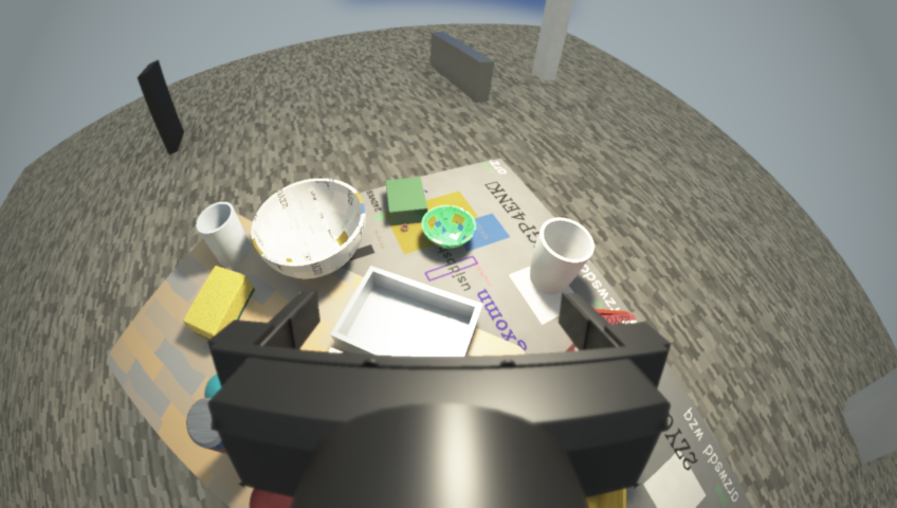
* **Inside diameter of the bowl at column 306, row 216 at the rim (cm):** 17.1
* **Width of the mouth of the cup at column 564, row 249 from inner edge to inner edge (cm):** 7.7
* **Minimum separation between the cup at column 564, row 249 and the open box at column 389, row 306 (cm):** 10.8
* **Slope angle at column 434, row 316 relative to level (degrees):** 0
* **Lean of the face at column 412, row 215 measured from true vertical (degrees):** 1
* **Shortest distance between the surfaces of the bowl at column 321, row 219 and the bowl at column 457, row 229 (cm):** 9.3
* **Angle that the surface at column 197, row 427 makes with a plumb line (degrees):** 90
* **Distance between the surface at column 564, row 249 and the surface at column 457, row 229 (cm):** 18.6
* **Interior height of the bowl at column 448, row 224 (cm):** 3.8
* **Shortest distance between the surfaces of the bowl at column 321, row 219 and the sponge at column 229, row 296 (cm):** 4.3
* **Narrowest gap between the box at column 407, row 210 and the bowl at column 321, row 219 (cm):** 5.4
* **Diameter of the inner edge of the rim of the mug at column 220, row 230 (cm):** 6.4
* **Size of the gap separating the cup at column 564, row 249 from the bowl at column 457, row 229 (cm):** 10.0
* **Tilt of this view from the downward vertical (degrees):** 39
